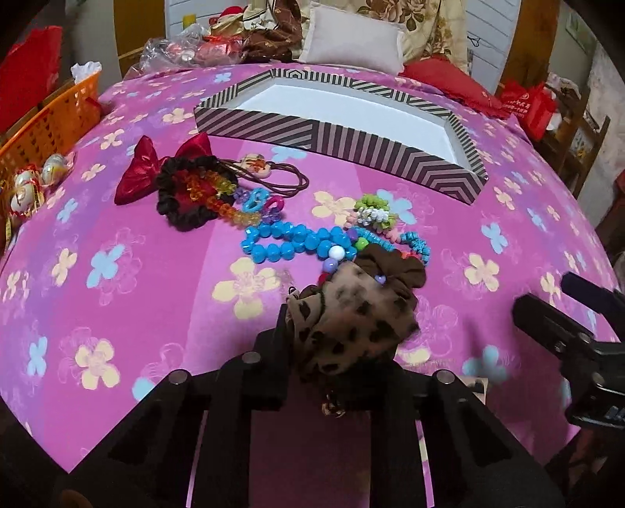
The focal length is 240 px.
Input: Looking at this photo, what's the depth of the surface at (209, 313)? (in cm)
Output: 12.8
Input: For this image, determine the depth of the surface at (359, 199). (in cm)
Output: 18.3
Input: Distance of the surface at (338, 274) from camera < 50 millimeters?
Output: nope
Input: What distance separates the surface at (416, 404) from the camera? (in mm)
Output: 65
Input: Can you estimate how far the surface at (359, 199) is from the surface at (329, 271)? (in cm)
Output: 7.3
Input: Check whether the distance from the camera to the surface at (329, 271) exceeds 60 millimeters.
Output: yep
